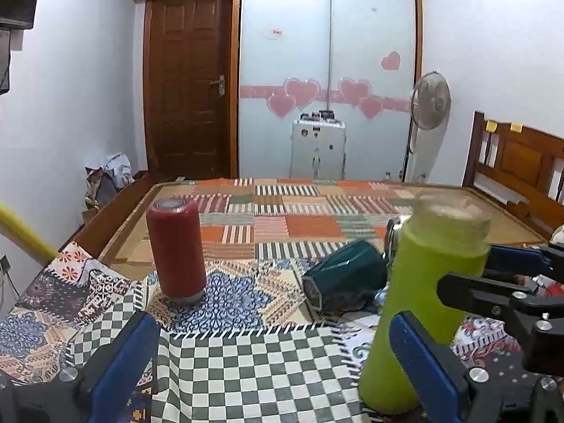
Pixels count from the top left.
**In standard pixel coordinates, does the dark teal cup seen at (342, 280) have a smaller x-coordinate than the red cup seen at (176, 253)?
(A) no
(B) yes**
A

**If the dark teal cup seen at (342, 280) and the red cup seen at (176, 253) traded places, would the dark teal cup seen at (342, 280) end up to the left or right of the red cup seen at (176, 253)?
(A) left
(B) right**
A

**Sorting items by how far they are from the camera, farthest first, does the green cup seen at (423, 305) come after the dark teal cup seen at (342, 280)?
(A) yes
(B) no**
A

